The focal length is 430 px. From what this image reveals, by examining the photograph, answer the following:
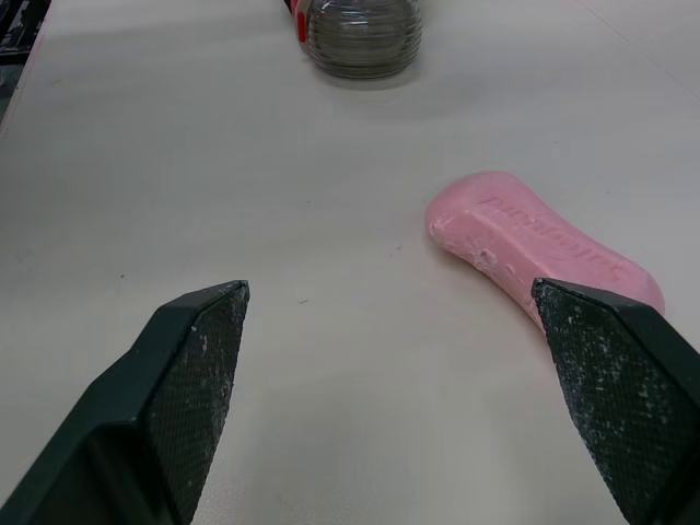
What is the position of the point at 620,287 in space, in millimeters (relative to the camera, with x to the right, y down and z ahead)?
(95, 8, 149)

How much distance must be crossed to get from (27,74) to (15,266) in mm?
176

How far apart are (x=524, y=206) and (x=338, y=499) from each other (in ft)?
0.42

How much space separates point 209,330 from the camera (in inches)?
3.04

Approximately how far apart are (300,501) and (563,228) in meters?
0.14

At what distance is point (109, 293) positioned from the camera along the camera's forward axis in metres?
0.17

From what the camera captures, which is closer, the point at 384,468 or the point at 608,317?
the point at 608,317

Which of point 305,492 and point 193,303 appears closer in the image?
point 193,303

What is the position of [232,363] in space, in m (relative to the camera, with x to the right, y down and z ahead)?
(-0.026, 0.021, 0.092)

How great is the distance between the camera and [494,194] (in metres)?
0.18

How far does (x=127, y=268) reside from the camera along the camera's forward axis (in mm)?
181

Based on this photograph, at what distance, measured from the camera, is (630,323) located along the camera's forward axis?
69 mm

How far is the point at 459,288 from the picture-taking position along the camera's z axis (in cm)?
17.6

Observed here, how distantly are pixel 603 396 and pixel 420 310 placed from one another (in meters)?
0.10

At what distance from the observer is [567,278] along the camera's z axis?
0.490ft

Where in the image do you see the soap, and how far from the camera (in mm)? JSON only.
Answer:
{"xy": [541, 246], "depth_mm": 159}

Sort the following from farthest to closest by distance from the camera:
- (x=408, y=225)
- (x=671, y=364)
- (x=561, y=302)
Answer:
(x=408, y=225)
(x=561, y=302)
(x=671, y=364)

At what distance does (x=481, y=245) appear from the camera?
165mm
